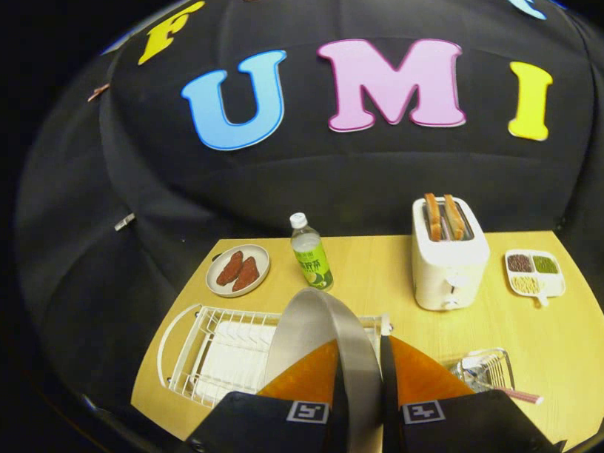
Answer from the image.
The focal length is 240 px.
Say how far the bottle located at (311, 260) is from the white toaster located at (448, 263). Round it.
25 cm
19 cm: is the bottle located at (311, 260) farther than that from the camera?
Yes
which is nearer, the white toaster located at (448, 263) or the small dish located at (237, 269)
The white toaster
What depth would a depth sensor at the camera report for the wooden table located at (556, 344)? Round it.
19 cm
How much further away from here is the spot at pixel (528, 203) than the divided tray located at (535, 272)? Round it.
18 cm
Tell me how far into the scene the dish rack located at (215, 349) sits, measured from the camera. Round it.
43 cm
Give me the range from the camera to the spot at pixel (226, 382). Round it.
35 cm
At what distance from the camera does the spot at pixel (454, 170) appear? Round it.
54 cm
